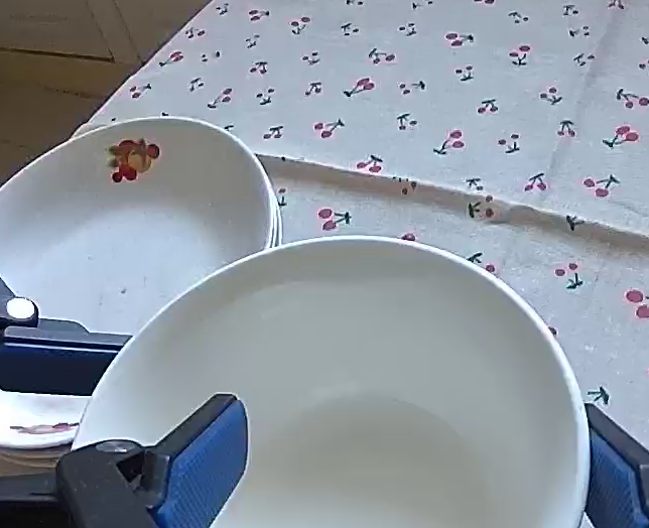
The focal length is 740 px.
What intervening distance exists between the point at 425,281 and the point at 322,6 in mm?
370

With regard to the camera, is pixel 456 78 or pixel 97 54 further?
pixel 97 54

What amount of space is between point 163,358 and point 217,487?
0.05m

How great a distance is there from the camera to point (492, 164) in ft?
1.15

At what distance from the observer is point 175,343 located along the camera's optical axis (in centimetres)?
16.0

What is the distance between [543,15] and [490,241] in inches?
6.91

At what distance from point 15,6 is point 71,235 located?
49.12 inches

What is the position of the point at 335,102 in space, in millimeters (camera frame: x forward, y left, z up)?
(411, -5, 89)

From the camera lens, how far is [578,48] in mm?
384

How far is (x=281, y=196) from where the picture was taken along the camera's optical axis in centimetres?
37.2

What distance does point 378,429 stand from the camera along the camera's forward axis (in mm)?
157

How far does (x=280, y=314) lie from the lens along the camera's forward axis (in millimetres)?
163

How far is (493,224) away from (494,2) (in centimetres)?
18.3

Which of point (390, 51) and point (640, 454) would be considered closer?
point (640, 454)

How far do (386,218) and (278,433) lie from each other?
0.635 feet

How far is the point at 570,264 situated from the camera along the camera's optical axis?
0.979 ft

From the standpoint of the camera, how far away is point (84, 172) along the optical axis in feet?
1.23

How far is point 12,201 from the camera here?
14.43 inches

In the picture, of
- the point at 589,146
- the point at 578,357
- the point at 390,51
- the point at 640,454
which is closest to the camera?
the point at 640,454

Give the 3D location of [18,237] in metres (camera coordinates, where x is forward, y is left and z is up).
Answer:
(0.368, 0.159, 0.013)

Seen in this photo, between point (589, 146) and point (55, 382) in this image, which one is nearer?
point (55, 382)

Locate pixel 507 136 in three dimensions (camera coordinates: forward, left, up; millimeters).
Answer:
(358, -89, 63)

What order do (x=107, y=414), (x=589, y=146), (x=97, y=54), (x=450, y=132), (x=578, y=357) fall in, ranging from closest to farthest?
(x=107, y=414) → (x=578, y=357) → (x=589, y=146) → (x=450, y=132) → (x=97, y=54)
